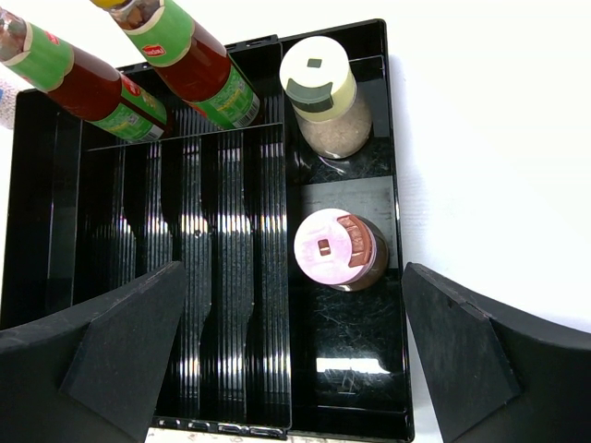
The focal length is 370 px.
depth at the yellow-green-capped bottle @ (317, 78): 23.7 centimetres.
pixel (431, 50) vs the pink-capped bottle @ (331, 249) nearer: The pink-capped bottle @ (331, 249).
farther target (pixel (456, 368), pixel (296, 283)): Pixel (296, 283).
spatial distance the pink-capped bottle @ (331, 249) to the yellow-green-capped bottle @ (317, 78): 11.2 centimetres.
pixel (96, 156) / pixel (431, 50) distance: 34.1 centimetres.
